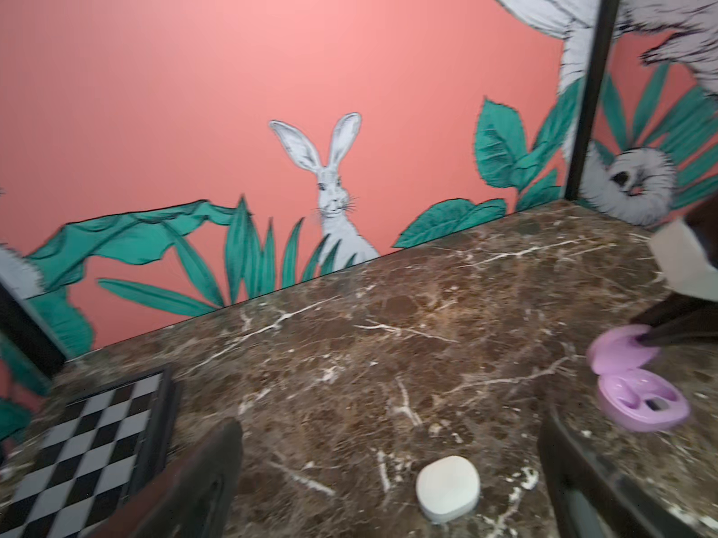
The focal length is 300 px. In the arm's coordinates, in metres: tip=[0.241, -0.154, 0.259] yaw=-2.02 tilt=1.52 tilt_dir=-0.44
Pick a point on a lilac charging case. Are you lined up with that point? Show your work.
Lilac charging case: at (642, 402)
Going straight down, the gripper lands: below the picture
Gap right in the picture ≈ 0.171 m
Gap up in the picture ≈ 0.079 m
Picture right, in the arm's axes = (cos(yaw), sin(yaw)) = (cos(-2.02), sin(-2.02)) = (-0.434, -0.901)
Picture up, in the arm's axes = (-sin(yaw), cos(yaw)) = (0.901, -0.434)
Move = gap right · picture right + gap up · picture up = 0.171 · (-0.434, -0.901) + 0.079 · (0.901, -0.434) = (-0.003, -0.188) m
Target = tip + move = (0.241, -0.154) + (-0.003, -0.188) = (0.238, -0.342) m
Length of the move = √((-0.003)² + (-0.188)²) = 0.188 m
Lined up (within 0.02 m)? 0.188 ≥ 0.02, so no
